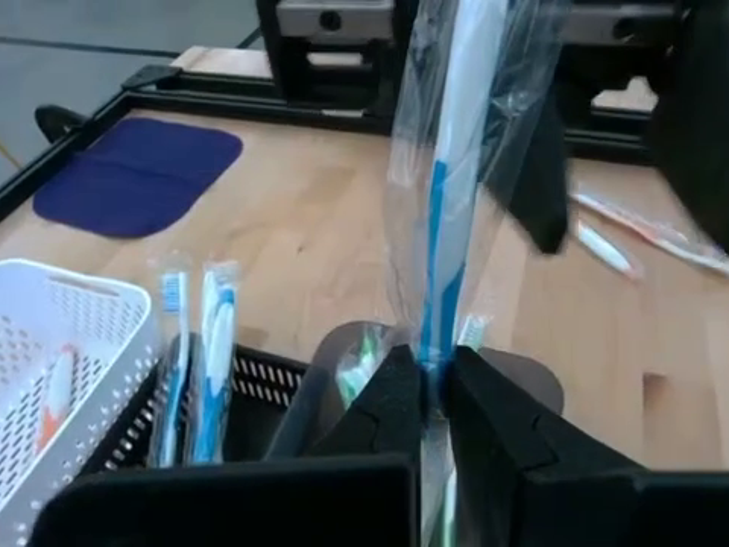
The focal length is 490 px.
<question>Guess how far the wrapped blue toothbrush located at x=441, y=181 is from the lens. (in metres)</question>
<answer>0.094 m.</answer>
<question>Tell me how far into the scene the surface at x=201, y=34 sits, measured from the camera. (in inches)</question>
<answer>117.6 in.</answer>
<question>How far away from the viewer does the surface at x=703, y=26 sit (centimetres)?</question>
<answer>10.7 cm.</answer>
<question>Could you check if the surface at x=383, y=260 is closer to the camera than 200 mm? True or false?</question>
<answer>False.</answer>
